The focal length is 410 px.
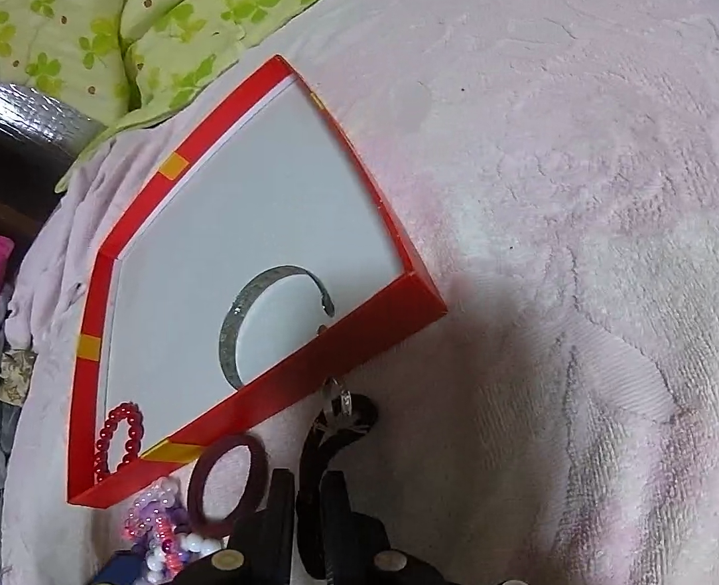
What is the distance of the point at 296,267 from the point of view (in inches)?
7.63

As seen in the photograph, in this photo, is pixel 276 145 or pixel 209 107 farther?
pixel 209 107

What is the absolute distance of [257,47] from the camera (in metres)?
0.484

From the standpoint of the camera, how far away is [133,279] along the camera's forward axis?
1.059 ft

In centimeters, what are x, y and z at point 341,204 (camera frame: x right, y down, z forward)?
(-0.8, -4.3, 19.9)

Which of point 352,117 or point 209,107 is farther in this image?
point 209,107

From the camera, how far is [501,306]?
13.6cm

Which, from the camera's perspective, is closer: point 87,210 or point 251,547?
point 251,547

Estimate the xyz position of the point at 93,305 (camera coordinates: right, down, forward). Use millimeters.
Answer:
(-242, 2, 319)

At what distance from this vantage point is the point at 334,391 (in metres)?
0.152

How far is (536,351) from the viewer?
12.2cm

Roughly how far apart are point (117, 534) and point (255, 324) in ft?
0.575

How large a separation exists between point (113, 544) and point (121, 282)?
0.242 meters

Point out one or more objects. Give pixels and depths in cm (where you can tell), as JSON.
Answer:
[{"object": "red bead bracelet", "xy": [119, 437]}, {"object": "silver bangle", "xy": [275, 321]}, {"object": "maroon ring bangle", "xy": [228, 488]}, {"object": "green patterned quilt", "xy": [110, 6]}, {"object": "clear charm", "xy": [345, 401]}, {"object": "red tray", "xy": [361, 344], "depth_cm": 14.4}]

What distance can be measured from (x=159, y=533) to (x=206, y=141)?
1.002ft

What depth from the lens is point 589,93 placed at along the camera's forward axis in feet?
0.514

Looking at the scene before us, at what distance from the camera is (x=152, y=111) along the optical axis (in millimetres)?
571

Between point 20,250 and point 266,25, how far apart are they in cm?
72.4
